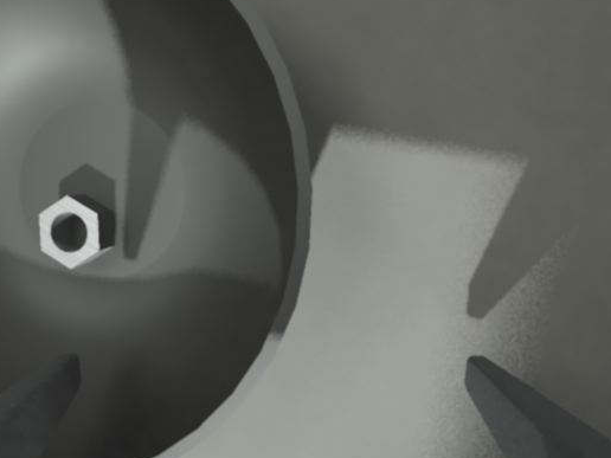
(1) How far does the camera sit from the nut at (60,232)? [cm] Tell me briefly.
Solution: That's 15.5 cm.
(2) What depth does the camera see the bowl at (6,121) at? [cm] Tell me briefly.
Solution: Approximately 15.7 cm.
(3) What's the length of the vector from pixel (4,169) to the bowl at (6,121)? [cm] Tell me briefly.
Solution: That's roughly 1.6 cm.
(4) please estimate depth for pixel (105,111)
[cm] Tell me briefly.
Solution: 15.4 cm or so.
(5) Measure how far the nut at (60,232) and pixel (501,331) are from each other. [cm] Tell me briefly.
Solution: roughly 13.6 cm
